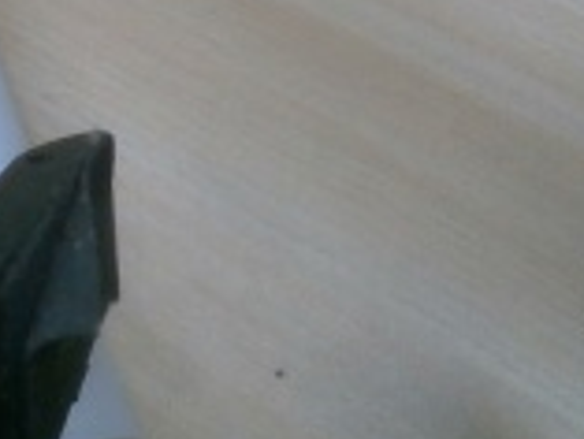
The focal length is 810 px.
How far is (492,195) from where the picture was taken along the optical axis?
6.09 inches

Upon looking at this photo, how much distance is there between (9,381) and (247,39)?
0.116m

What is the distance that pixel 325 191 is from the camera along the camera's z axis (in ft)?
0.511

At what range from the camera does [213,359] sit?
143 millimetres

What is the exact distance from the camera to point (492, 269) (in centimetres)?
14.9

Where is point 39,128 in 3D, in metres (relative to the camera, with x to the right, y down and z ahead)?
(-0.051, -0.019, 0.163)

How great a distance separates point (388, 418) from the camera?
0.138 metres

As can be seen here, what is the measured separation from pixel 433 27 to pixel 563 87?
30 millimetres

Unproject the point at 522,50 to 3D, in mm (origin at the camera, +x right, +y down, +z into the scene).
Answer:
(49, -36, 169)

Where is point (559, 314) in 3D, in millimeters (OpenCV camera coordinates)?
(47, 16, 145)

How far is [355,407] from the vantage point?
0.456ft

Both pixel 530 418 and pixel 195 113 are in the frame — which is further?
pixel 195 113

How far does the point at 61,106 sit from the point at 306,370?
0.242ft

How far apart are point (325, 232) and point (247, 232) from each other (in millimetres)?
15

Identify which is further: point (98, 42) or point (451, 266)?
point (98, 42)

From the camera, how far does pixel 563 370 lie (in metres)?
0.141

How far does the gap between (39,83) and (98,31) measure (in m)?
0.017

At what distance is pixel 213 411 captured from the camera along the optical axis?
139mm

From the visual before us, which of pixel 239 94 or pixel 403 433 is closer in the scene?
pixel 403 433

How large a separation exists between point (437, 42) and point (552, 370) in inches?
2.78

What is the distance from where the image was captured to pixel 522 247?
0.150m
